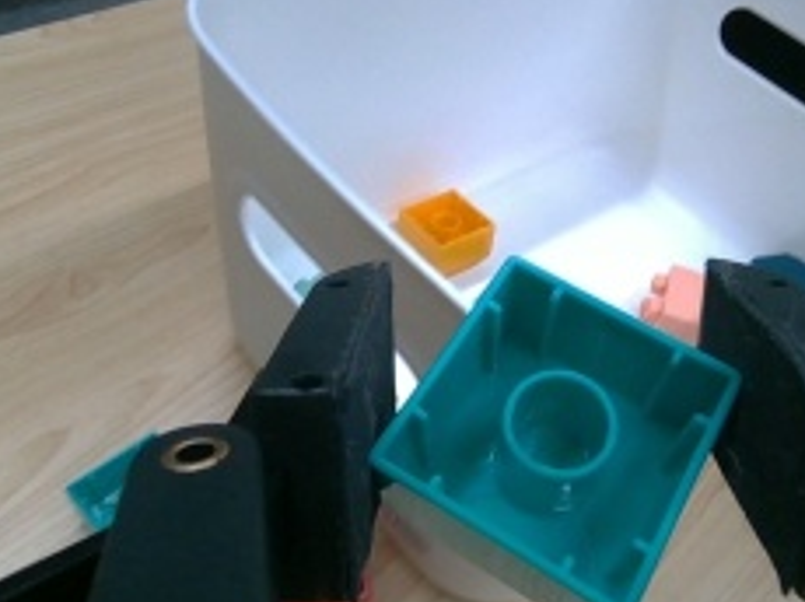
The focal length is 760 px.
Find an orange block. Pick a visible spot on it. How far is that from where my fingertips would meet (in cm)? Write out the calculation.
Where the fingertips would meet: pixel (537, 331), depth ≈ 11.4 cm
Orange block: pixel (446, 229), depth ≈ 33.6 cm
Ahead = object depth - fingertip depth = 33.6 - 11.4 = 22.2 cm
Right of the fingertips ≈ -2.2 cm
Down from the fingertips ≈ -3.0 cm
Distance = √(ahead² + right² + down²) = √(22.2² + (-2.2)² + (-3.0)²) = 22.5 cm
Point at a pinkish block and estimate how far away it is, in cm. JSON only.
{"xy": [677, 299], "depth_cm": 32.1}
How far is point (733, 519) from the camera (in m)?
0.301
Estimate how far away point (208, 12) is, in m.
0.210
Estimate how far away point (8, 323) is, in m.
0.293
